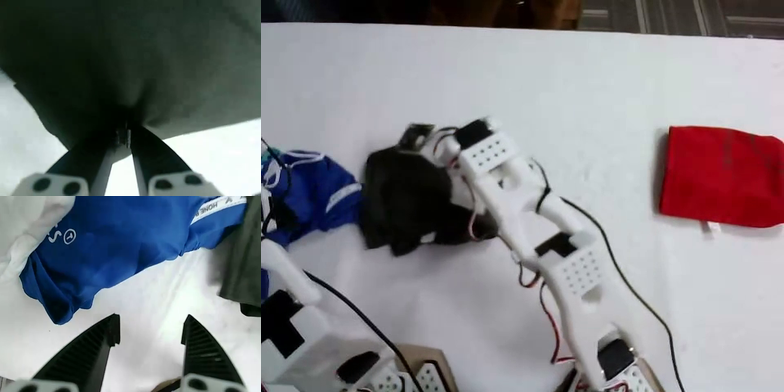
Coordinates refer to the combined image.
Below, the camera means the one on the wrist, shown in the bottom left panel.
Q1. Please tell me the depth of the black shirt at (250, 265) as seen from the camera.
A1. 0.191 meters

Q2. I need to know which of the surface at (138, 242) and the surface at (40, 389) is farther from the camera.
A2. the surface at (138, 242)

Q3. Let me know the depth of the crumpled blue shirt at (120, 239).
A3. 0.150 meters

Q4. The surface at (54, 378) or the surface at (129, 251), which one's closer?
A4. the surface at (54, 378)

Q5. Could you estimate how far the surface at (90, 196) is from the camera?
A5. 0.146 meters

Q6. Let me check the distance from the crumpled blue shirt at (120, 239) to the black shirt at (250, 265).
A6. 0.127 meters

